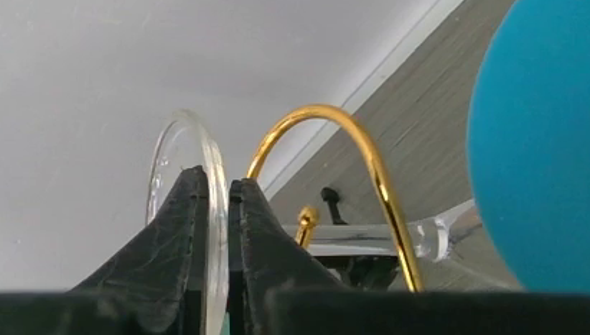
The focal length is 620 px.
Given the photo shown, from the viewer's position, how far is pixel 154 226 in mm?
108

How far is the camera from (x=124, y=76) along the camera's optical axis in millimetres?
517

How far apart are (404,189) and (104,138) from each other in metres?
0.279

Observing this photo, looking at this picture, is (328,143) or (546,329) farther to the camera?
(328,143)

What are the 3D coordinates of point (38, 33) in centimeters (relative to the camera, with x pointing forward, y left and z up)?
(45.1, 19.6, 10.2)

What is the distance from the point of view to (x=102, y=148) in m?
0.581

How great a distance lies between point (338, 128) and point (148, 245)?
1.803ft

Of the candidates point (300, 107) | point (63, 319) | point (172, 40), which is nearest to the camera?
point (63, 319)

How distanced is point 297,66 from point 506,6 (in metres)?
0.187

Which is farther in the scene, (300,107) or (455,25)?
(300,107)

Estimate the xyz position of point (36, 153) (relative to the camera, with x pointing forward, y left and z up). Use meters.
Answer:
(0.554, 0.239, 0.013)

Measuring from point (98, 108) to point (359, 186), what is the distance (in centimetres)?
25.6

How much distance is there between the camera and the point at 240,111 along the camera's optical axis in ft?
1.993

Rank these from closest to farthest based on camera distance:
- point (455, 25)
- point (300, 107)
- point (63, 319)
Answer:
point (63, 319), point (455, 25), point (300, 107)

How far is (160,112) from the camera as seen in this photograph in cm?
57.1

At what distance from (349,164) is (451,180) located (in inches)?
4.65

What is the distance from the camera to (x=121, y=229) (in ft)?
2.290

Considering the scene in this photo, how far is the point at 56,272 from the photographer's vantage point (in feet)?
2.377

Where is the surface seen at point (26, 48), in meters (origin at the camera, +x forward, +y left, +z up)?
(0.457, 0.208, 0.092)

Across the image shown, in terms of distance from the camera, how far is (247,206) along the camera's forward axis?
0.122m

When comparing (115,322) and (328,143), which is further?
(328,143)

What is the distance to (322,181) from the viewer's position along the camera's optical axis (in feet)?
2.120

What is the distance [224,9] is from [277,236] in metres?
0.422
